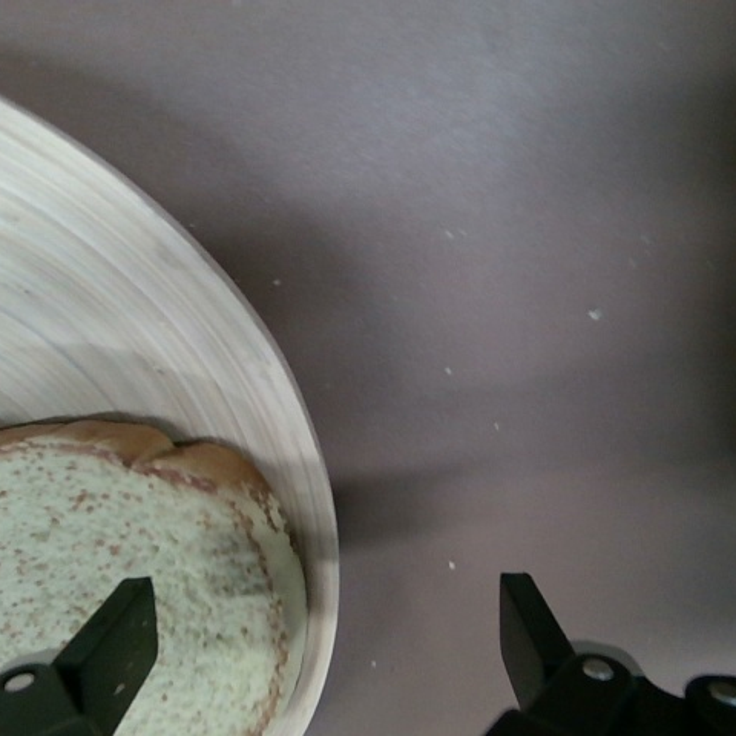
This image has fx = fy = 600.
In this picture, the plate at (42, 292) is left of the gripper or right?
left
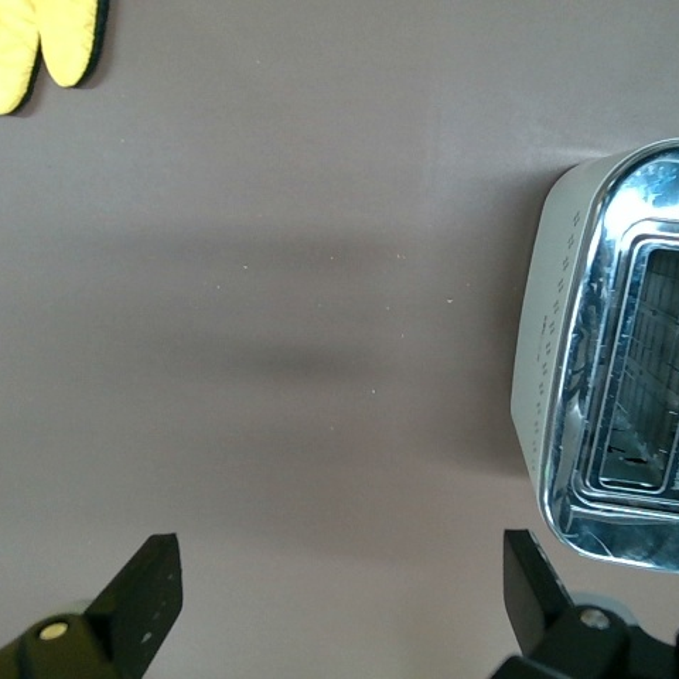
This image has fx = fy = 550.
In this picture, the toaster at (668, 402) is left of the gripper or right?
right
